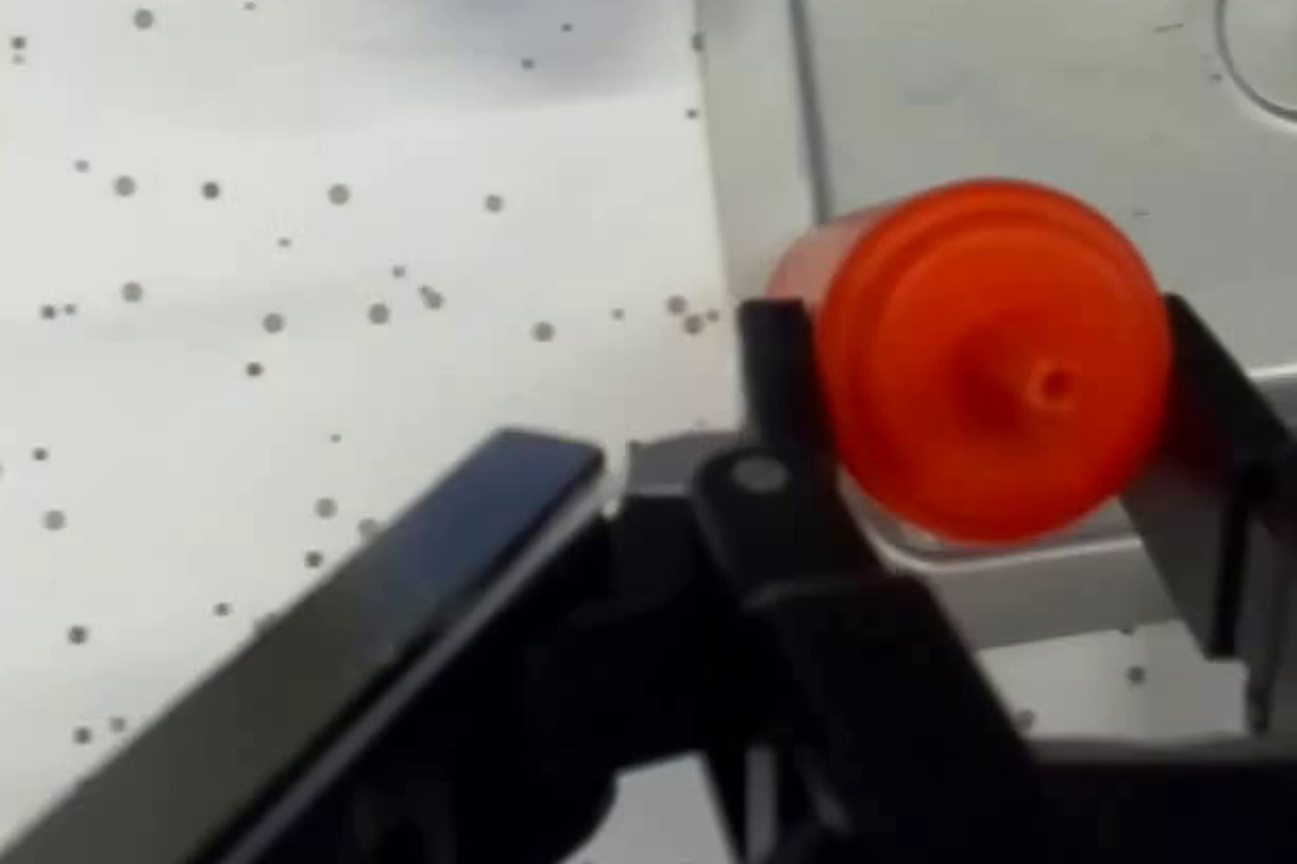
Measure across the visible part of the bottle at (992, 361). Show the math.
Physical size ~ 3.5 cm
Opposite edges: (921, 192), (1061, 525)
Size in the image = sqrt((1061 - 921)**2 + (525 - 192)**2) = 361 px
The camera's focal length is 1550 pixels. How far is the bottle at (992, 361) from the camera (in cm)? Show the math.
Distance from the camera = focal length * physical size / size in the image = 1550 * 3.5 / 361 = 15.0 cm
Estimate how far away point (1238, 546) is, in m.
0.134
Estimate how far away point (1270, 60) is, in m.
0.304
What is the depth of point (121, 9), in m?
0.244
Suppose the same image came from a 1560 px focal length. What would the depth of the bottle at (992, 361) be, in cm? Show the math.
Distance from the camera = focal length * physical size / size in the image = 1560 * 3.5 / 361 = 15.1 cm
